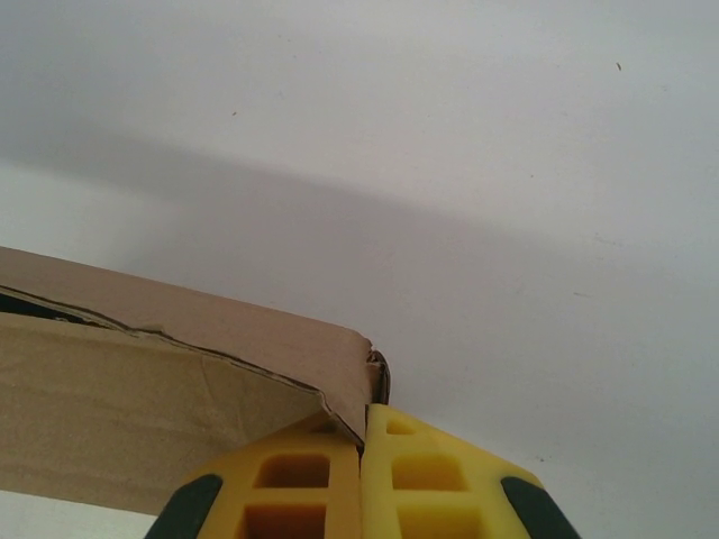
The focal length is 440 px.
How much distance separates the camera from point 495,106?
0.823ft

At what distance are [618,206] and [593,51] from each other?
0.104 meters

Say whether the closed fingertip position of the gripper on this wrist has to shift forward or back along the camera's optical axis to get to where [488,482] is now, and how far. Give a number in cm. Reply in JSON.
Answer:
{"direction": "back", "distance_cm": 3.1}

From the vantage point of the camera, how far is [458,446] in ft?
0.242

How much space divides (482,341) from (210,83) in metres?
0.210

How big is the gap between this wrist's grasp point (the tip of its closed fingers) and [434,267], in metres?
0.137

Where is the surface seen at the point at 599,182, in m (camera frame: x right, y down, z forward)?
(0.128, -0.047, 0.236)

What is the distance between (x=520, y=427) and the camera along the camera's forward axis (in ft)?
0.648

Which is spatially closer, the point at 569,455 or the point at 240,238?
the point at 569,455

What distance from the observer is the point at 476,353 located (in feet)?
0.682

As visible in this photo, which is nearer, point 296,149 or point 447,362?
point 447,362

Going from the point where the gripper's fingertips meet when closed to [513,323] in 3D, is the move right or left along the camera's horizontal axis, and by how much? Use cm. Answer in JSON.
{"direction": "right", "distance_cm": 7.3}

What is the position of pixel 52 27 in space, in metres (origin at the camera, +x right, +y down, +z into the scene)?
(-0.192, -0.150, 0.270)

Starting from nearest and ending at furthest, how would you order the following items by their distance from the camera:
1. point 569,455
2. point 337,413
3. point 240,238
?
point 337,413, point 569,455, point 240,238

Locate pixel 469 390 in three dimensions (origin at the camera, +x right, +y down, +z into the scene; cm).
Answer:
(5.0, 5.6, 20.3)

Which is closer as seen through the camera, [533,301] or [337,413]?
[337,413]

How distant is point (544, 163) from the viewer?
0.239 metres

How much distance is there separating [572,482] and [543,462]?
14mm

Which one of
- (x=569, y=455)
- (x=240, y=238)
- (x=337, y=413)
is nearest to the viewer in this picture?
(x=337, y=413)

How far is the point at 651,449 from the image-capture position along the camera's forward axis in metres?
0.194

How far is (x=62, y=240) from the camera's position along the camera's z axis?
226 mm

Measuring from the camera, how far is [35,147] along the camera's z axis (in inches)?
9.57

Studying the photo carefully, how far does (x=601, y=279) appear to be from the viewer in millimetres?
219

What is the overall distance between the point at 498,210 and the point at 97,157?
221 mm

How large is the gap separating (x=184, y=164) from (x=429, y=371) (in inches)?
6.68

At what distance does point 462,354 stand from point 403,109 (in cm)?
14.0

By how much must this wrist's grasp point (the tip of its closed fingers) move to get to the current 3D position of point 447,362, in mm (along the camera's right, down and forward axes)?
(39, 8, 113)
